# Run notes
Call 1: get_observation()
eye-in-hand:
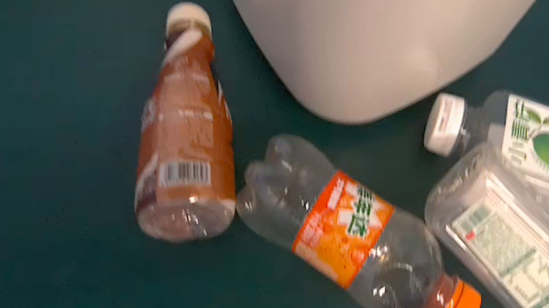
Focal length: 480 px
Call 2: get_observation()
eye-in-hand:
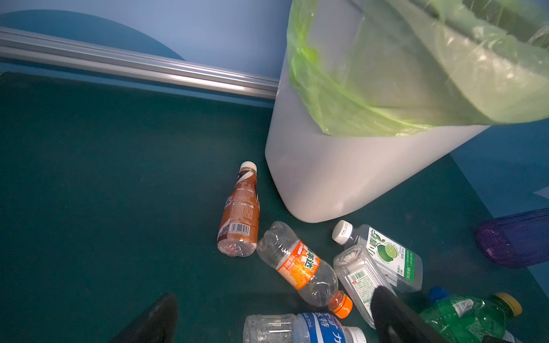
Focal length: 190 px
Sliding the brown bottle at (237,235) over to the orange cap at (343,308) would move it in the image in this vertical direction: down.
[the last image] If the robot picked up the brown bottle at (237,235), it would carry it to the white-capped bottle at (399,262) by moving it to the right in the frame.
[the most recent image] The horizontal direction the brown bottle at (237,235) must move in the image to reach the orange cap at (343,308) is right.
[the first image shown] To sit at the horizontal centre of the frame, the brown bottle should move right.
